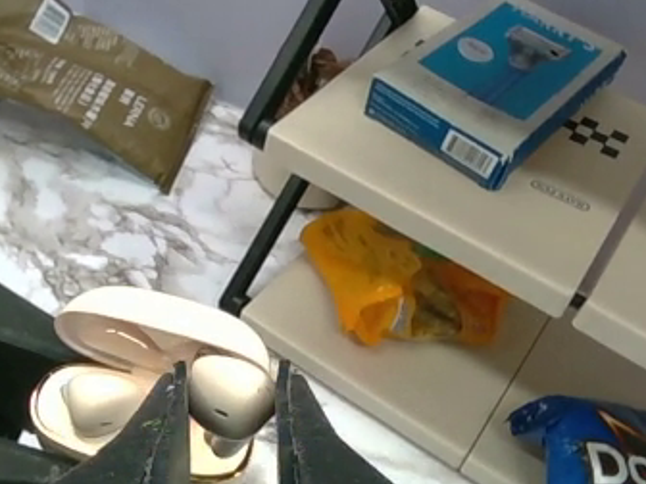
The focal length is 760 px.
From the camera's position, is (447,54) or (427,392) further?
(427,392)

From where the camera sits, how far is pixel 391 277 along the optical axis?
2.067 feet

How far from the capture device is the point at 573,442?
0.551 metres

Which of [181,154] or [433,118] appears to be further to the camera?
[181,154]

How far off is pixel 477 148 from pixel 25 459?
403 millimetres

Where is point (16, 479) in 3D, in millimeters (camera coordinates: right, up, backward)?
(-70, -54, -164)

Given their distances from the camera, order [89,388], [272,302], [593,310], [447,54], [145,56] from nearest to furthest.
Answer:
[89,388], [593,310], [447,54], [272,302], [145,56]

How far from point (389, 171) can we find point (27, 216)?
411 mm

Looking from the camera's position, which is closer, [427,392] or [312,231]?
[427,392]

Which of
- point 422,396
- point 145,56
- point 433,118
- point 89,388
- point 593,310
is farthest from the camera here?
point 145,56

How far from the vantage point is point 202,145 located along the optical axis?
86.4 centimetres

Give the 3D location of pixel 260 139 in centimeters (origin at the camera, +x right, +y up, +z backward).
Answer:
(-4.5, 7.3, -54.3)

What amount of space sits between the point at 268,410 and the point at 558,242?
399 millimetres

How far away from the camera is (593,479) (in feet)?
1.752

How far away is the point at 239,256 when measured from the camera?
75.6cm

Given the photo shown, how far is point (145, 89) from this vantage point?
2.699 feet

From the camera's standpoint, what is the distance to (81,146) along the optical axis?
828 millimetres

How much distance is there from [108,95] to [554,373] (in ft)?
1.714

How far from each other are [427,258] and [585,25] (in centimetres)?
23.7

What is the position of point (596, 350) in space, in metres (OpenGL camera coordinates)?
(0.254, -0.102, -0.718)

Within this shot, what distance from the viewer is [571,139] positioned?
58.8cm

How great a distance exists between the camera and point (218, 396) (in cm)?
13.5

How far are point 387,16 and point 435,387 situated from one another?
32.9cm
